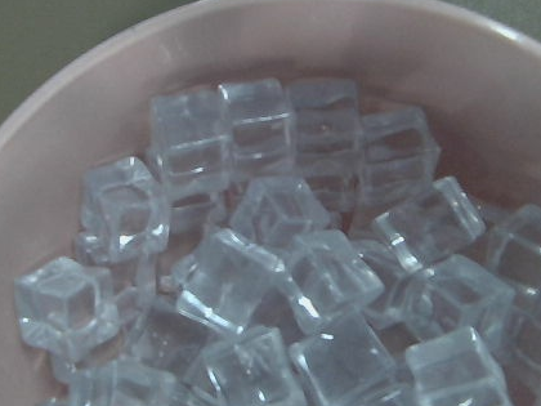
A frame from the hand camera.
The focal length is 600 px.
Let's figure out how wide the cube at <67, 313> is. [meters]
approx. 0.027 m
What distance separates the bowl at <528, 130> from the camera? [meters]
approx. 0.160 m
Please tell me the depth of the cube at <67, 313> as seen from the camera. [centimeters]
approx. 17.5 cm
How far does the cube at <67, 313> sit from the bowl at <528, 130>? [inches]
approx. 5.5 in
